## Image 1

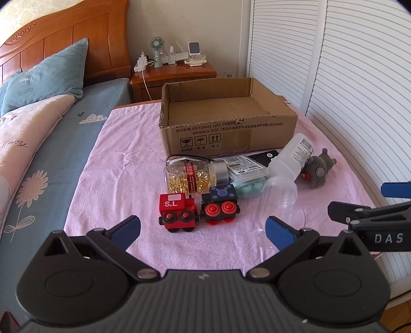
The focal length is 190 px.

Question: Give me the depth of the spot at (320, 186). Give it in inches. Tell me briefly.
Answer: About 11.6 in.

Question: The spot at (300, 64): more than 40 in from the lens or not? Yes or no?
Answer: No.

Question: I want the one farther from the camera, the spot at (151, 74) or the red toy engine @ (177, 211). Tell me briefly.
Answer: The more distant is the spot at (151, 74).

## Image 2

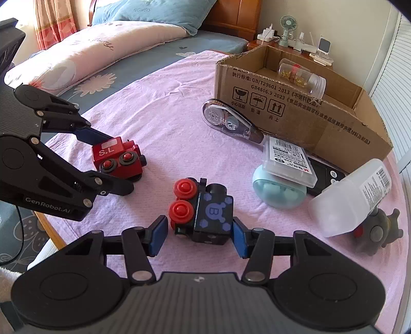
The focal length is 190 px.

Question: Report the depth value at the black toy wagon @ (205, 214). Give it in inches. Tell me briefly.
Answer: It's about 5.2 in away.

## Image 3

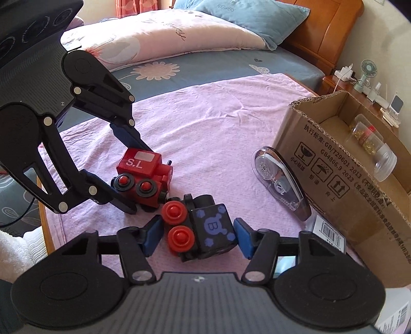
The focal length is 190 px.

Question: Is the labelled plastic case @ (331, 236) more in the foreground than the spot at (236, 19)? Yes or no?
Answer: Yes.

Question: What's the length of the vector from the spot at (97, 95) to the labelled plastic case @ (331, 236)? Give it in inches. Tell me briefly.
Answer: It's about 10.0 in.

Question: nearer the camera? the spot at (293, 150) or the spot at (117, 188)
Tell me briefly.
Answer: the spot at (117, 188)

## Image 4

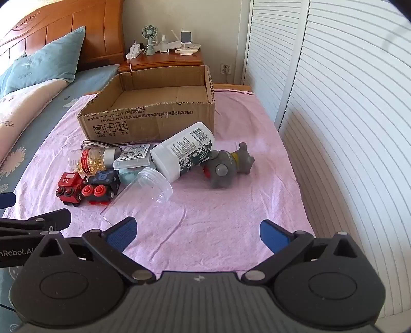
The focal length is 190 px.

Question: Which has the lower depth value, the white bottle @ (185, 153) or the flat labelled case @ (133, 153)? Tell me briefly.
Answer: The white bottle.

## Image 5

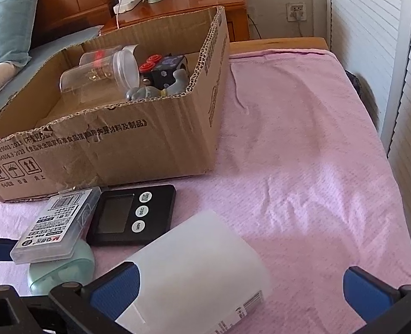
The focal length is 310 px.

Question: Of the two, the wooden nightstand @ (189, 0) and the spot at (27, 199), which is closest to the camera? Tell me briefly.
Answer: The spot at (27, 199), I think.

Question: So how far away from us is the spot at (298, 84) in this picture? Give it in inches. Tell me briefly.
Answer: 12.9 in.

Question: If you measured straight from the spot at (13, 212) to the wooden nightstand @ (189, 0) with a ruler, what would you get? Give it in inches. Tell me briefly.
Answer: My estimate is 35.3 in.

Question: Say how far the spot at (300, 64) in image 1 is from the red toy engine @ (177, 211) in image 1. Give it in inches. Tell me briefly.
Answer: About 33.4 in apart.

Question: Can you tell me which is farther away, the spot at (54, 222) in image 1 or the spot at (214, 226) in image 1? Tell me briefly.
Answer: The spot at (54, 222) in image 1 sits farther back.

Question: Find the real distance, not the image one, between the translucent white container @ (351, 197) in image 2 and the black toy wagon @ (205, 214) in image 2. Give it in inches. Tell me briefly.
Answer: Just about 4.7 in.

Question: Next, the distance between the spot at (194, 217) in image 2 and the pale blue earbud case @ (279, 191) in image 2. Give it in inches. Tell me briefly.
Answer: Roughly 3.4 in.

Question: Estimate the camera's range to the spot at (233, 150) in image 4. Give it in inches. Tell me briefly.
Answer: I'd estimate 13.1 in.

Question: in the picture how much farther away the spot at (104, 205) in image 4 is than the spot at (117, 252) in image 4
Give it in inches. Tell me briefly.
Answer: 7.5 in behind.

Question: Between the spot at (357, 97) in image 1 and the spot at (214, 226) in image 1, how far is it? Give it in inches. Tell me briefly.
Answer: It comes to 22.8 in.

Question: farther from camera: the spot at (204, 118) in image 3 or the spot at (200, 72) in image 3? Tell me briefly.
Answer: The farther one is the spot at (200, 72) in image 3.

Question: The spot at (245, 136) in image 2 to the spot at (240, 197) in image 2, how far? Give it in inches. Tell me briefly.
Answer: approx 3.1 in

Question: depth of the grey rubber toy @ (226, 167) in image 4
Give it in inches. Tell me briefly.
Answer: Close to 10.3 in.

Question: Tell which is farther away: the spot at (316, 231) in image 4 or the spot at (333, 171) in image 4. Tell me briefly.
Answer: Probably the spot at (316, 231) in image 4.

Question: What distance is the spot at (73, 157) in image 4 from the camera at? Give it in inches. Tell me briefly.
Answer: 10.4 in or so.

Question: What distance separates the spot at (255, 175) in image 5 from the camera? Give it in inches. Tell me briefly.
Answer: That's 9.6 in.

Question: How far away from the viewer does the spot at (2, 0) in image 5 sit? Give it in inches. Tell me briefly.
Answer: Depth: 35.2 in.

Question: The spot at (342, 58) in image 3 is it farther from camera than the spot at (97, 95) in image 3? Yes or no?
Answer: Yes.

